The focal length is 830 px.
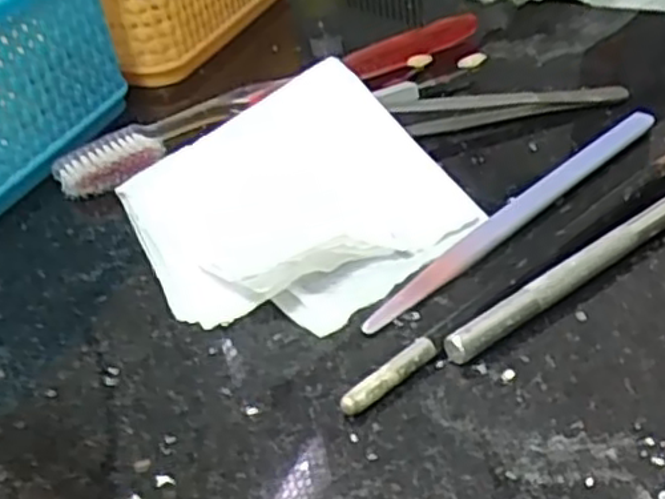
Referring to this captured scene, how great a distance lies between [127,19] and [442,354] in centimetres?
21.1

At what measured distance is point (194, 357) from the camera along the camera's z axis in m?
0.224

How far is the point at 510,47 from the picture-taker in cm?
38.9

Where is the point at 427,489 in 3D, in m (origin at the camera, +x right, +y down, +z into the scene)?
(0.021, 0.053, 0.182)

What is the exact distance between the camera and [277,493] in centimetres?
18.5

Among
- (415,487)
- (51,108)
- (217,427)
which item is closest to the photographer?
(415,487)

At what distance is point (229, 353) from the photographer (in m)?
0.224

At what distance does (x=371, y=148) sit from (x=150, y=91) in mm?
121

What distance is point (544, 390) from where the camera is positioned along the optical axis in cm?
20.0

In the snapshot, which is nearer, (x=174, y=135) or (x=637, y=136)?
(x=637, y=136)

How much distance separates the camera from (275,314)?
0.234m

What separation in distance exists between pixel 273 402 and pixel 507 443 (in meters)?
0.058

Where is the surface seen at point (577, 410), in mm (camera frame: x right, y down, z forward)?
(58, 38, 194)

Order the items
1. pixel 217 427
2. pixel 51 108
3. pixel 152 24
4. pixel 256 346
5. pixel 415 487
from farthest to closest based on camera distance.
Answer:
pixel 152 24
pixel 51 108
pixel 256 346
pixel 217 427
pixel 415 487

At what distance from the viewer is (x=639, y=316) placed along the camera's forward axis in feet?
0.709

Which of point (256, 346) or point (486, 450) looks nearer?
point (486, 450)

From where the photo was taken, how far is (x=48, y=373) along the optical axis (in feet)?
0.740

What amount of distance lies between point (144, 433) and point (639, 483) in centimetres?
11.5

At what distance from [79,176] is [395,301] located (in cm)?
12.6

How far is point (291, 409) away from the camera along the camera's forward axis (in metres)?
0.205

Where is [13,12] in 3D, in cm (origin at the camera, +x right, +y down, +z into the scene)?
(-10.6, -7.9, 28.3)

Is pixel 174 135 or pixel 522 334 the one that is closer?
pixel 522 334

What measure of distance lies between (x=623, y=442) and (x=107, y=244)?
0.169 meters
